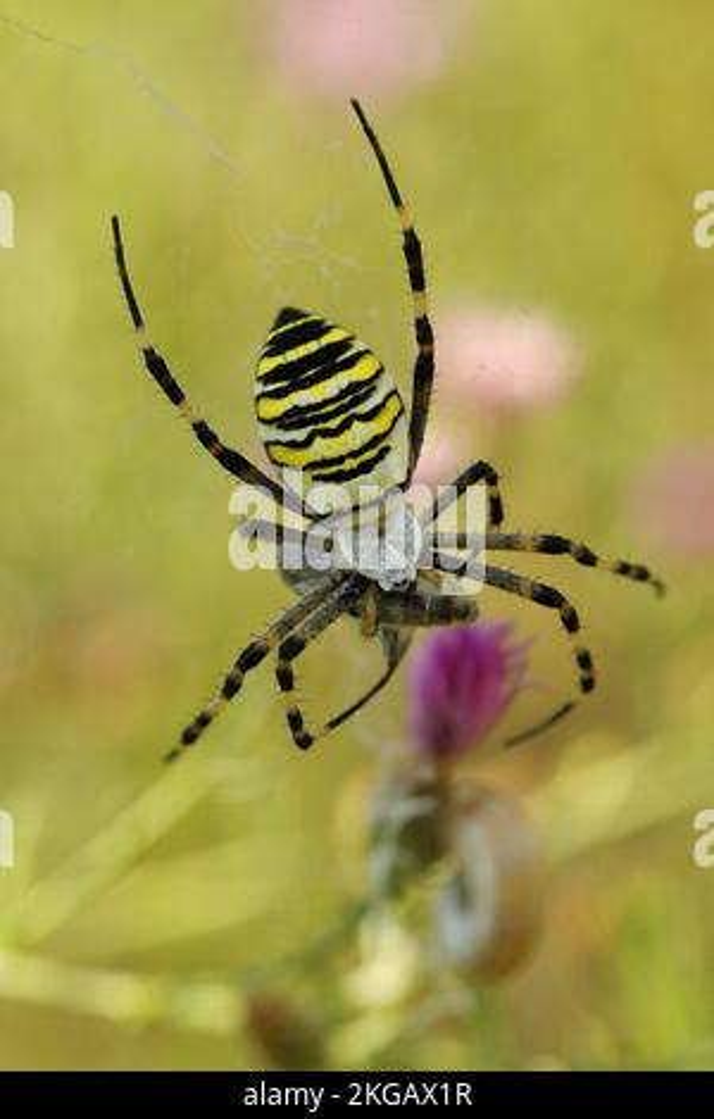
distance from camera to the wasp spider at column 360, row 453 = 8.8 inches.
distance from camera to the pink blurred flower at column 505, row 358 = 11.5 inches.
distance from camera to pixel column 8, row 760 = 12.6 inches.
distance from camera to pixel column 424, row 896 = 10.0 inches.
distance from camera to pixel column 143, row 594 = 12.8 inches.
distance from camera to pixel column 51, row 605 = 12.8 inches.
